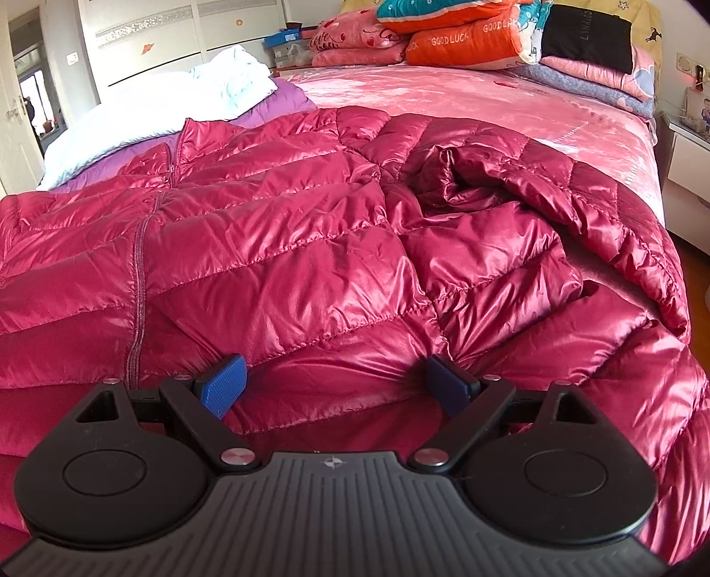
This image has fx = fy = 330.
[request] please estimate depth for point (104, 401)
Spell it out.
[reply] seven centimetres
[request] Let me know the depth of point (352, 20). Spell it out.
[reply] one hundred twenty-one centimetres
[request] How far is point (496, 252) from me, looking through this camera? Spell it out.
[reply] eighteen centimetres
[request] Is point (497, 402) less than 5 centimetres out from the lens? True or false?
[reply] false
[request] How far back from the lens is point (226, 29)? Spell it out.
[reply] one hundred sixty-six centimetres
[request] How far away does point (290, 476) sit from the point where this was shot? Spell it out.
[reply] five centimetres
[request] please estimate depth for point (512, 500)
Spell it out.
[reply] four centimetres
